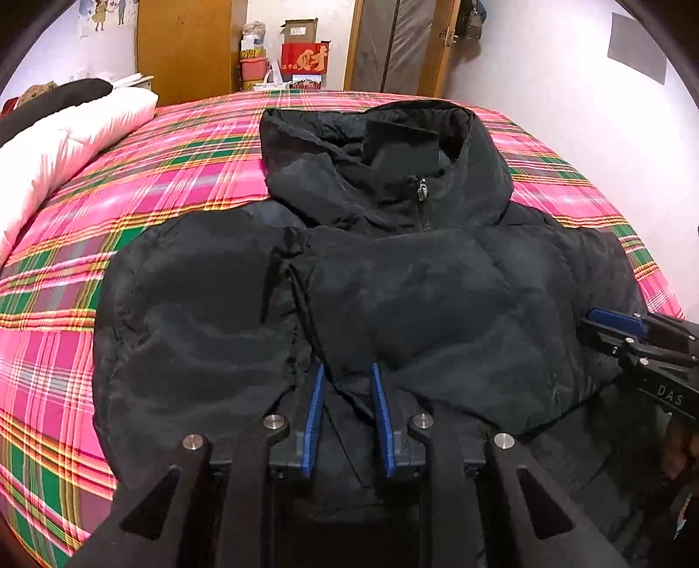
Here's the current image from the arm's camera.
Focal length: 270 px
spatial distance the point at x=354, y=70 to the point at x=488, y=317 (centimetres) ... 293.4
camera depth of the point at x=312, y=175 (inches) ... 8.3
